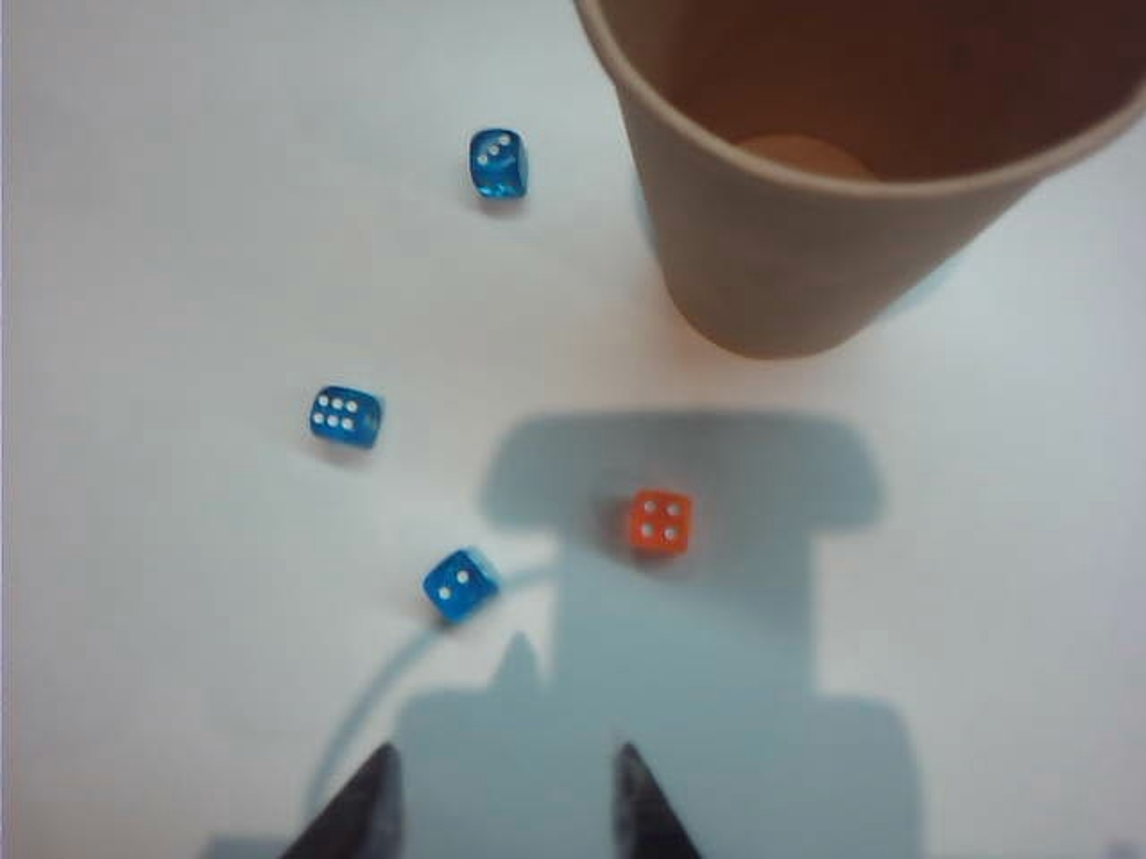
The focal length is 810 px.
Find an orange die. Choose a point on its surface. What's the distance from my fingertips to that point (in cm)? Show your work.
Where the fingertips would meet: pixel (507, 744), depth ≈ 9.6 cm
Orange die: pixel (658, 514), depth ≈ 16.5 cm
Forward = object depth - fingertip depth = 16.5 - 9.6 = 6.9 cm
Right of the fingertips ≈ 2.4 cm
Down from the fingertips ≈ -1.9 cm
Distance = sqrt(forward^2 + right^2 + down^2) = sqrt(6.9^2 + 2.4^2 + (-1.9)^2) = 7.5 cm
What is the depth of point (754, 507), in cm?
17.5
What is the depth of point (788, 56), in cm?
16.4
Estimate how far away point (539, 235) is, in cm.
19.3
